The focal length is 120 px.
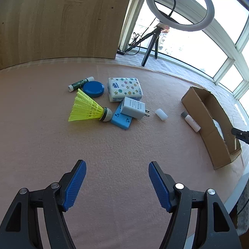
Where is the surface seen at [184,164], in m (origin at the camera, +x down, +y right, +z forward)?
(0.087, 0.134, 0.227)

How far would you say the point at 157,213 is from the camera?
0.155 meters

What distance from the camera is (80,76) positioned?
29.1 centimetres

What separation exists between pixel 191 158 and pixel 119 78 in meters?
0.252

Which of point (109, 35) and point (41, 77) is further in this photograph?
point (109, 35)

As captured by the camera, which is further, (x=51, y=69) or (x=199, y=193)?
(x=51, y=69)

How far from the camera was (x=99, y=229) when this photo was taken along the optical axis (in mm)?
120

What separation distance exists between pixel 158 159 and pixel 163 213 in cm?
10.8

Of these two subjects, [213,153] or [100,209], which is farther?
[213,153]

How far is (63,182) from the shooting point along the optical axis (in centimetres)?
7.1

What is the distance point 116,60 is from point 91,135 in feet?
1.065

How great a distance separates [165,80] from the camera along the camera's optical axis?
0.411 metres

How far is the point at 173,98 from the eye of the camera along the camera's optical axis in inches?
13.95

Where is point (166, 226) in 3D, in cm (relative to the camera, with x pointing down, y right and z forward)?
(18.0, 8.0, 14.3)

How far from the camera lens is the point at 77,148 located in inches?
7.24

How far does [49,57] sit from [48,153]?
0.355m

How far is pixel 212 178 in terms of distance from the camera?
22.8cm

